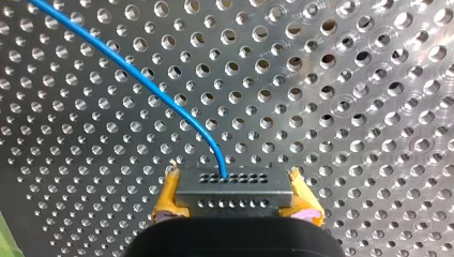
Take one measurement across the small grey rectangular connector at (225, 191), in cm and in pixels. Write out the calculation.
Real size ≈ 4.0 cm
Endpoints: (177, 191), (291, 193)
Size in pixels = √((291 - 177)² + (193 - 191)²) = 114 px
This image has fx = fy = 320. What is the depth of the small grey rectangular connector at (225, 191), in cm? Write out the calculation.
Depth = focal length · real size / size in pixels = 320 · 4.0 / 114 = 11.2 cm
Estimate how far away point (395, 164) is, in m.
0.223
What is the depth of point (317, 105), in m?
0.213
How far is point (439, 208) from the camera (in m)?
0.233
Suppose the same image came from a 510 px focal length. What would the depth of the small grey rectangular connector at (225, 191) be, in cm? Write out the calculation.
Depth = focal length · real size / size in pixels = 510 · 4.0 / 114 = 17.9 cm
